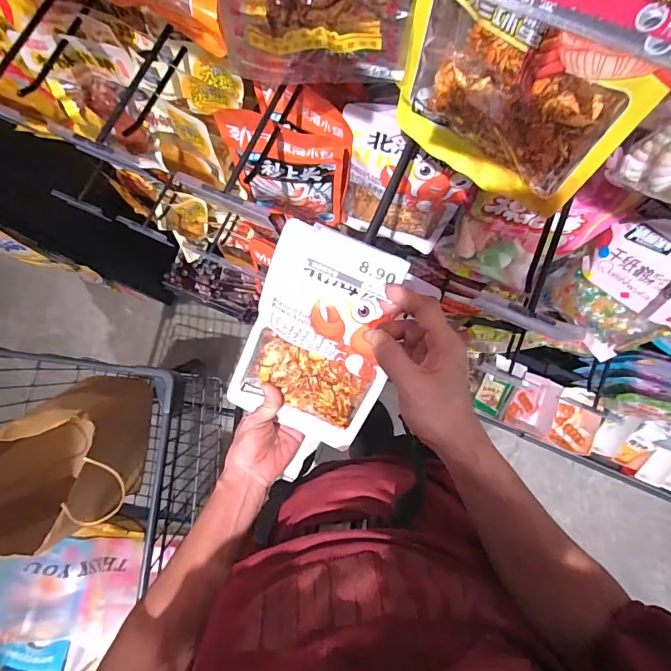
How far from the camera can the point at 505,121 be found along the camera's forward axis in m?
0.301

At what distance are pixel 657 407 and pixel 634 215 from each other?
0.500 metres

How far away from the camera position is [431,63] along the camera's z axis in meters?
0.322

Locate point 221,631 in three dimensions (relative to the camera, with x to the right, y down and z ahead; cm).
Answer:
(-8.7, 22.5, 30.1)

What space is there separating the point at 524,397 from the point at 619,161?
3.148ft

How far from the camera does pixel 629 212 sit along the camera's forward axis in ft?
1.505

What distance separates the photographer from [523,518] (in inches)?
12.70

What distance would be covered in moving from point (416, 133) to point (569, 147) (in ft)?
0.446

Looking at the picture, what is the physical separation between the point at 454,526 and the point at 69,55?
0.697 meters

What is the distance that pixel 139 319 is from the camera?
1.385 m

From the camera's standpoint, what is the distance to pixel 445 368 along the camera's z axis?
0.314 meters

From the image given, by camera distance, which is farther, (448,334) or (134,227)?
(134,227)

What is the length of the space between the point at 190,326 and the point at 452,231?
1045 millimetres

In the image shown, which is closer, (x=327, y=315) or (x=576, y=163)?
(x=576, y=163)

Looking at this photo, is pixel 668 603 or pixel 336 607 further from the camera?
pixel 668 603

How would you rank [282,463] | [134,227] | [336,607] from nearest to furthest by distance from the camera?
[336,607] → [282,463] → [134,227]

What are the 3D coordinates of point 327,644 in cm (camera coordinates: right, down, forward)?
(-0.5, 20.5, 26.3)

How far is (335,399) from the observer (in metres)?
0.492

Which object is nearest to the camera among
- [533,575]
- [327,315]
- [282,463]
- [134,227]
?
[533,575]

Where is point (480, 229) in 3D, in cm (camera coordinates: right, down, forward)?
(20.7, -15.1, 56.5)

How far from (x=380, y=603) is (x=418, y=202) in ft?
1.519

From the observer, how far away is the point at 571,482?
132.2cm

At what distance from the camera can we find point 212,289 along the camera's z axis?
1093mm
